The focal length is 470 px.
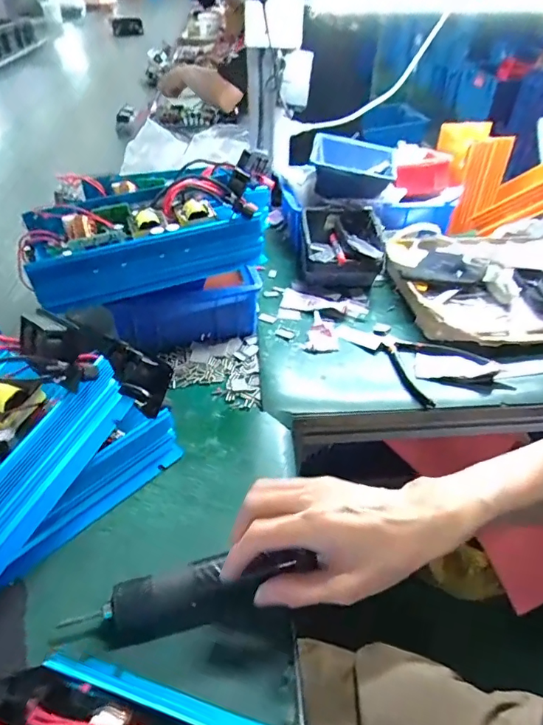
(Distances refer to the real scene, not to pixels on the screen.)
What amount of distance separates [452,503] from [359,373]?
0.284 meters

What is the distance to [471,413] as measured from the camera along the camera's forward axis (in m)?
0.559

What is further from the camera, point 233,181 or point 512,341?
point 512,341

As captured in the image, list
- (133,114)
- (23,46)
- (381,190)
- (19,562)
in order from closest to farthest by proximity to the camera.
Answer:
(19,562)
(381,190)
(133,114)
(23,46)

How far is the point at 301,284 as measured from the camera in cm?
73.4

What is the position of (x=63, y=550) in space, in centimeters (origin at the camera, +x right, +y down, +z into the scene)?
(-18.7, 16.9, 42.5)

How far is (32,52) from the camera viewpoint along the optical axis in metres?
2.187

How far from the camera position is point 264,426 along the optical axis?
0.538m

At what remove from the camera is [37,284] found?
0.499 metres

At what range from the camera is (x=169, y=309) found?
60.1cm

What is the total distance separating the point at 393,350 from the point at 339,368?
0.259 feet

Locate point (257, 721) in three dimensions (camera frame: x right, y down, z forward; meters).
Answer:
(-0.010, 0.250, 0.329)

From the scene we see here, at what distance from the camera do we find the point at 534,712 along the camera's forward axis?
45.7 cm

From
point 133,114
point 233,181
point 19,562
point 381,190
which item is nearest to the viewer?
point 19,562

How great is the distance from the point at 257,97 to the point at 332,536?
27.80 inches

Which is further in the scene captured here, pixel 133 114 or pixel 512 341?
pixel 133 114

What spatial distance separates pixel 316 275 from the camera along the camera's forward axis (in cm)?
71.5

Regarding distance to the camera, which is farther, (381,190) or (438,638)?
(438,638)

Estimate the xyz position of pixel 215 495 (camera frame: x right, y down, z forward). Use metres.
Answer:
(-0.056, 0.132, 0.472)

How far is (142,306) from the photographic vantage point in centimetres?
58.7

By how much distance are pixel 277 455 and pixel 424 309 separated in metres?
0.286

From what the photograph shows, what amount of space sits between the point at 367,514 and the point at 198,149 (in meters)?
1.014

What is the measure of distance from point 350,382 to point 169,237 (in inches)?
10.95
